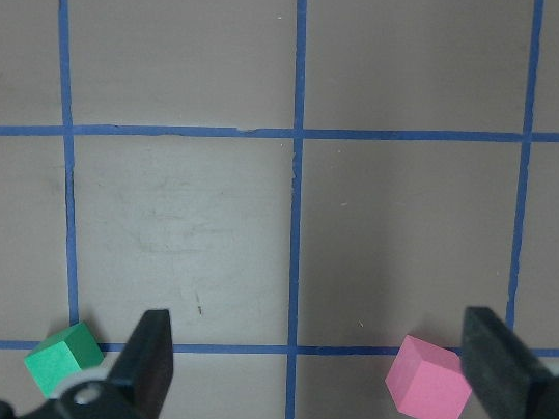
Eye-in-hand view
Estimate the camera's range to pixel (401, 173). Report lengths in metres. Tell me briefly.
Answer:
Approximately 0.508 m.
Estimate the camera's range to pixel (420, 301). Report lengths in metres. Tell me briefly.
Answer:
Approximately 0.530 m.
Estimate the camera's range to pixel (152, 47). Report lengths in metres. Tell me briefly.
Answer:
Approximately 0.487 m.
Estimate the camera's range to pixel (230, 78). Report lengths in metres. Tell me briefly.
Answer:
Approximately 0.492 m.
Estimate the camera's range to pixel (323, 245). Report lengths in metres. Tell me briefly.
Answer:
Approximately 0.520 m.
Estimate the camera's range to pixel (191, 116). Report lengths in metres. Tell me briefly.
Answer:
Approximately 0.498 m.
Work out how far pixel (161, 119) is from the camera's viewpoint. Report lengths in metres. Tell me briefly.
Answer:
About 0.498 m.
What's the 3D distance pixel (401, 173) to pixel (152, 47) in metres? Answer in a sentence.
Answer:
I get 0.286 m.
